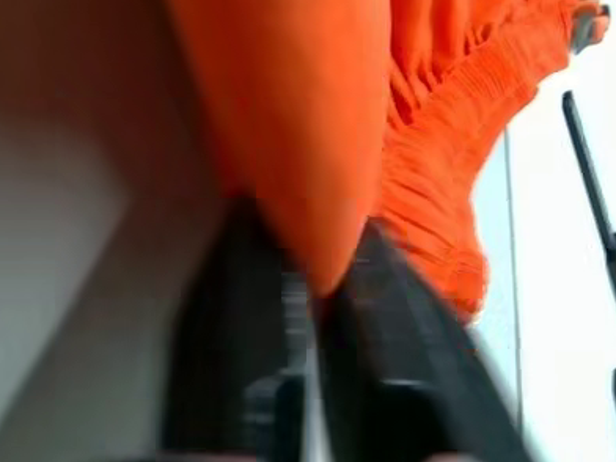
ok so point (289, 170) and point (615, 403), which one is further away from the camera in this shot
point (615, 403)
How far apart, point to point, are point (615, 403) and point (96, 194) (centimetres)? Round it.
51 centimetres
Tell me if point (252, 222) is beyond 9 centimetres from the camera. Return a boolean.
false
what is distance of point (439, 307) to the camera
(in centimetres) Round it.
7 centimetres
